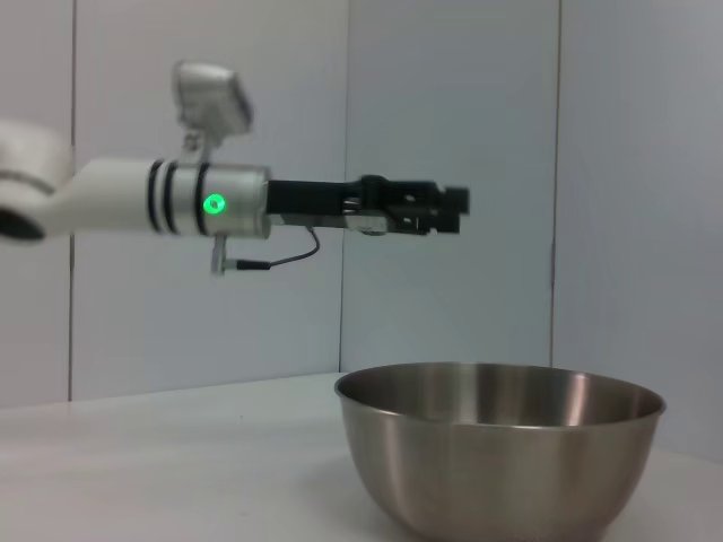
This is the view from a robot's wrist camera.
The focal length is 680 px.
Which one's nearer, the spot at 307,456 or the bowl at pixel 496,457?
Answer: It looks like the bowl at pixel 496,457 is nearer.
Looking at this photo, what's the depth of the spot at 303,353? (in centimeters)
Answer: 105 centimeters or so.
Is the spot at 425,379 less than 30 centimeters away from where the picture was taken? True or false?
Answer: False
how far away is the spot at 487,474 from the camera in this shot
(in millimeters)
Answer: Estimated at 386 millimeters.
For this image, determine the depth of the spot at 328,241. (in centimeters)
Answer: Maybe 106 centimeters.
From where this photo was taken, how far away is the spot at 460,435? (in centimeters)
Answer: It's about 38 centimeters away.
